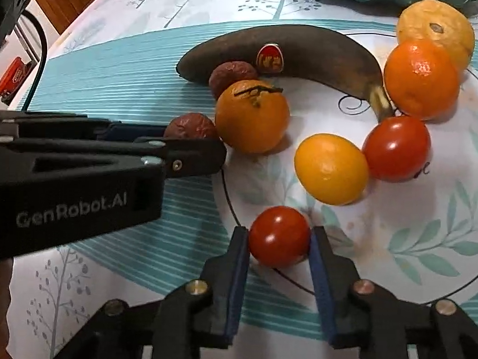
Report the depth value at the wrinkled fruit. Use inches. Tell me briefly.
Answer: That's 5.5 inches.
Report the depth value at the cherry tomato. Use inches. Tell me briefly.
Answer: That's 4.3 inches.
Report the depth value at the yellow citrus. Use inches. Tell me briefly.
Answer: That's 4.6 inches.
How wide do my fingers need to spread to hold the cherry tomato? Use inches. Tell me briefly.
Answer: Probably around 1.0 inches.
